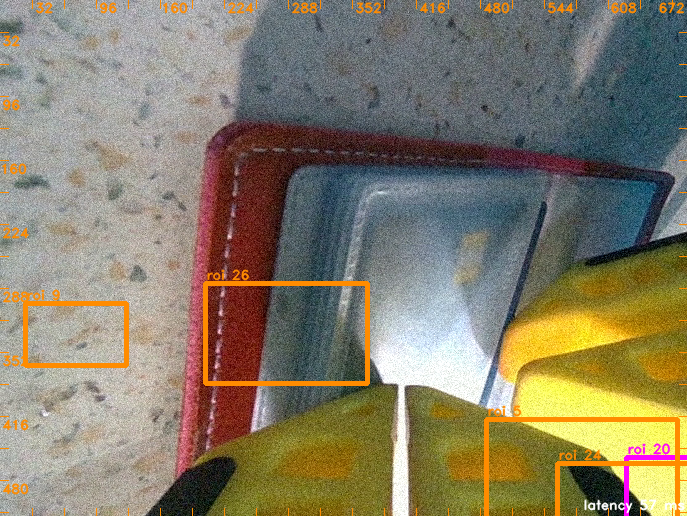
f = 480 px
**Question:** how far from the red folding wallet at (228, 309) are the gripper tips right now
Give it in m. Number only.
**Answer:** 0.043

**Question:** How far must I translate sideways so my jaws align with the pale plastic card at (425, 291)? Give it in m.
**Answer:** 0.004 to the right

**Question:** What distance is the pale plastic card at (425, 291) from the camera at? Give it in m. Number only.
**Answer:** 0.090

